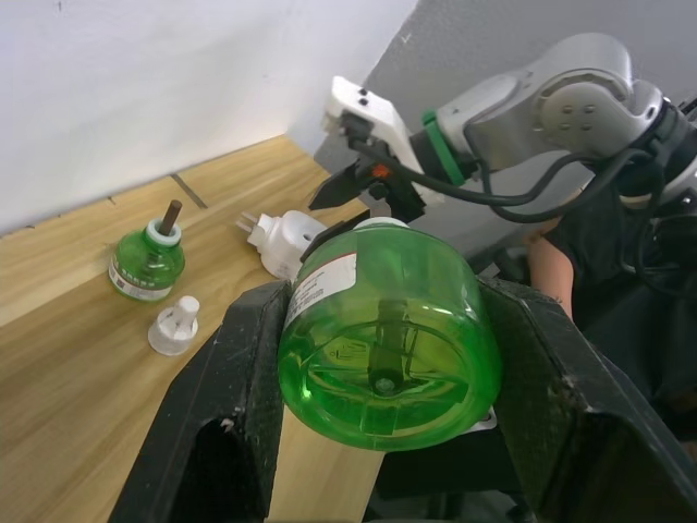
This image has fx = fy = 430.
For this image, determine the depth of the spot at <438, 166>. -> 29.8 centimetres
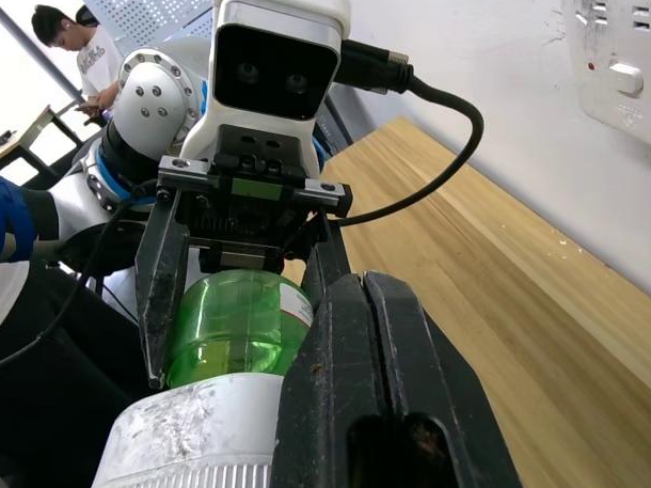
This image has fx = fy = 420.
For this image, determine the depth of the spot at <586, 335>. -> 32.0 centimetres
